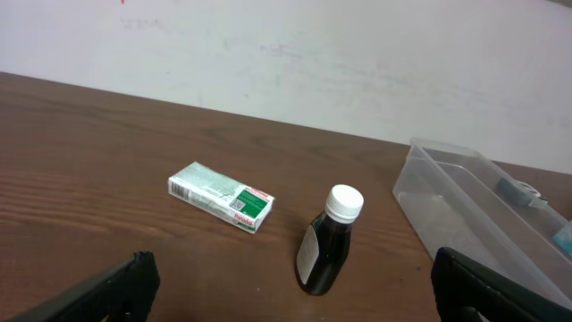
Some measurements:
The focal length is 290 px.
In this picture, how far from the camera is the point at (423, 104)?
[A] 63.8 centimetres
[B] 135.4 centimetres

[A]

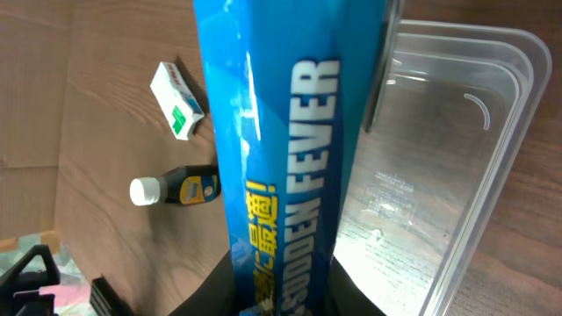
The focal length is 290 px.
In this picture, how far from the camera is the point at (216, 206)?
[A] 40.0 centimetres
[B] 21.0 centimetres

[A]

